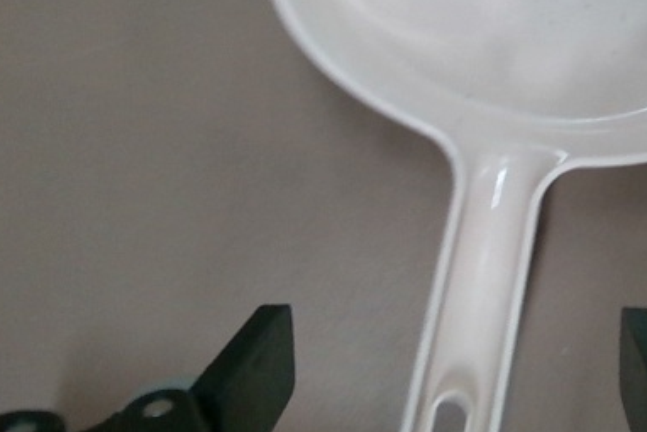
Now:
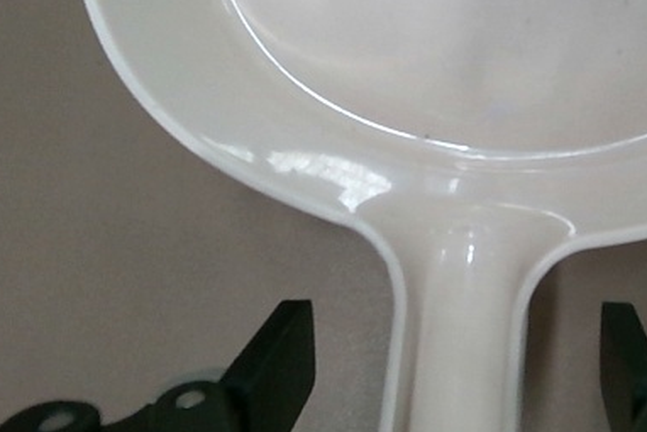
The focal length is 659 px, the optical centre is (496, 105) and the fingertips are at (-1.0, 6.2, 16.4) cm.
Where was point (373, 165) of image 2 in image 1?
[431, 109]
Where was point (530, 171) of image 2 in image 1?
[540, 129]
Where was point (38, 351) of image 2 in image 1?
[153, 228]
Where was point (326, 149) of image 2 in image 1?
[400, 95]
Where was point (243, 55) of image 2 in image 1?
[345, 21]
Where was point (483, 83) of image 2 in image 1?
[514, 63]
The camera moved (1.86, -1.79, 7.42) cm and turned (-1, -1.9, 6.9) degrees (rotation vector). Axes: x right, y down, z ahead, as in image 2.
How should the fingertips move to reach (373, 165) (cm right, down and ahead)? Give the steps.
In image 1: (431, 109)
Lens distortion: small
Without the rotation = (431, 109) rotated by (1, 1.9, -6.9) degrees = (453, 104)
Disparity in x = 453 - 373 = 80 px
Pixels from centre = 453 - 496 = -43 px
Depth = (focal length · move right - pixels from centre · move ahead) / disparity = (659 · 1.86 - (-43) · 7.42) / 80 = (1225.74 - (-319.06)) / 80 = 1544.8 / 80 = 19.3 cm
Right of the camera = (x - centre x) · depth / focal length = (373 - 496) · 19.3 / 659 = -3.6 cm
Down from the camera = (y - centre y) · depth / focal length = (165 - 105) · 19.3 / 659 = 1.8 cm
From the fingertips = (right, down, depth) - fingertips = (-3.6, 1.8, 19.3) - (-1.0, 6.2, 16.4) = (-2.6, -4.4, 2.9) cm
Between the fingers? no
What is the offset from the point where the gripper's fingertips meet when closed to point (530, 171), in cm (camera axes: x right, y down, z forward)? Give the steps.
In image 1: (540, 129)
Lens distortion: small
Without the rotation = (540, 129) rotated by (1, 1.9, -6.9) degrees = (564, 111)
Disparity in y = 111 - 171 = -60 px
Pixels from centre = 111 - 105 = 6 px
Depth = (focal length · move down - pixels from centre · move ahead) / disparity = (659 · (-1.79) - 6 · 7.42) / (-60) = (-1179.61 - 44.52) / (-60) = -1224.13 / (-60) = 20.4 cm
Right of the camera = (x - centre x) · depth / focal length = (530 - 496) · 20.4 / 659 = 1.1 cm
Down from the camera = (y - centre y) · depth / focal length = (171 - 105) · 20.4 / 659 = 2.0 cm
From the fingertips = (right, down, depth) - fingertips = (1.1, 2.0, 20.4) - (-1.0, 6.2, 16.4) = (2.1, -4.2, 4.0) cm
Between the fingers? no
